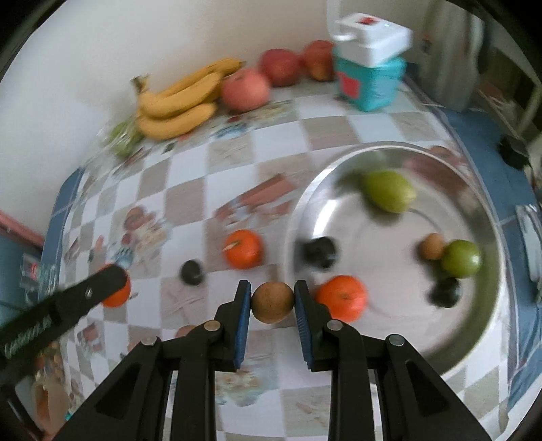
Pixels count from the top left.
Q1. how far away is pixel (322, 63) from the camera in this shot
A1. About 24.1 centimetres.

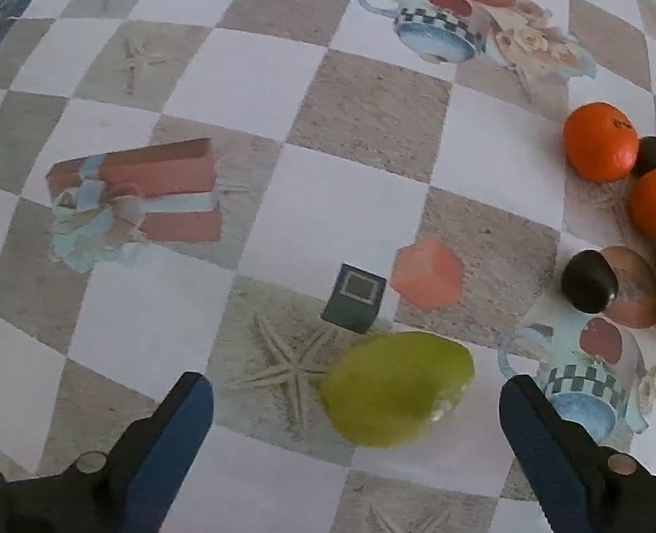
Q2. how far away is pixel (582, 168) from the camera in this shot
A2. About 17.0 centimetres.

